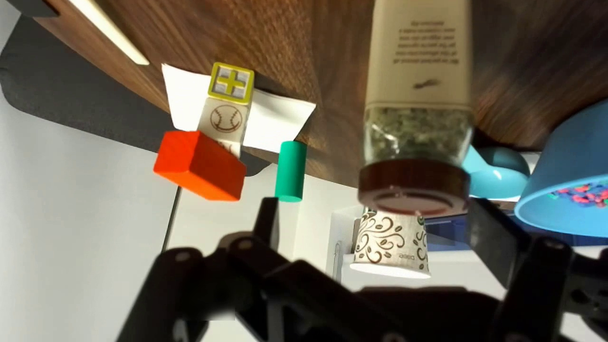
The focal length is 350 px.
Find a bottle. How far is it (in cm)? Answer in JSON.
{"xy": [419, 110], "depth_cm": 13.1}
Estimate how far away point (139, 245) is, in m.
1.38
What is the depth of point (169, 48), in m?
0.24
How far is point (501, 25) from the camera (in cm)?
18.4
